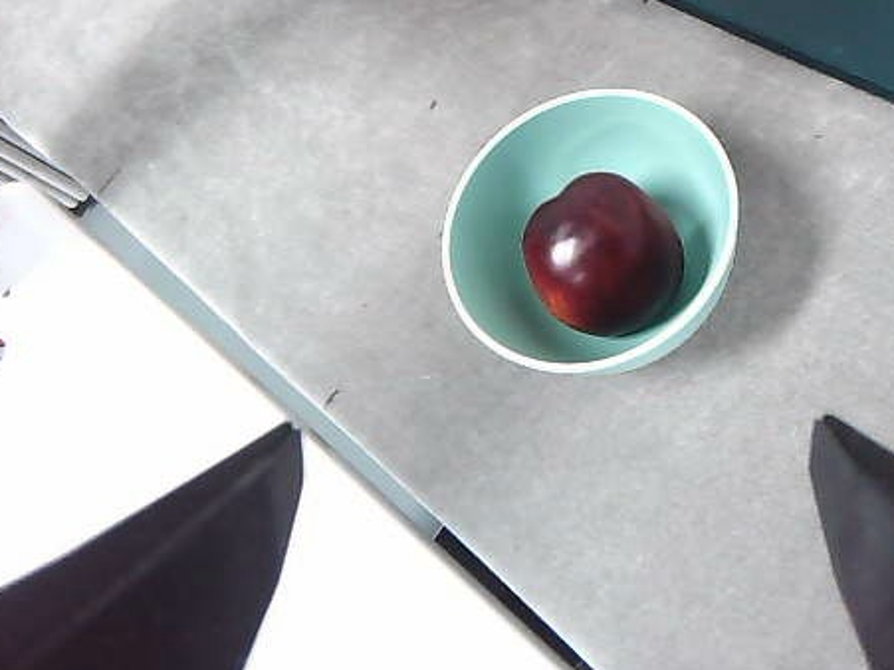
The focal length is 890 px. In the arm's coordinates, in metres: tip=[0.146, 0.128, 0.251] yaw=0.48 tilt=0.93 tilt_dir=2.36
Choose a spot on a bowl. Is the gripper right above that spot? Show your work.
Bowl: pixel (502, 205)
Going straight down, the gripper lands at: (803, 617)
Error right in the picture ≈ -0.102 m
Error up in the picture ≈ 0.163 m
Picture right, in the arm's axes = (cos(yaw), sin(yaw)) = (cos(0.48), sin(0.48)) = (0.887, 0.462)
Picture up, in the arm's axes = (-sin(yaw), cos(yaw)) = (-0.462, 0.887)
Move = error right · picture right + error up · picture up = -0.102 · (0.887, 0.462) + 0.163 · (-0.462, 0.887) = (-0.166, 0.097) m
Target = tip + move = (0.146, 0.128) + (-0.166, 0.097) = (-0.020, 0.225) m
Length of the move = √((-0.166)² + 0.097²) = 0.192 m
Lined up (within 0.02 m)? 0.192 ≥ 0.02, so no
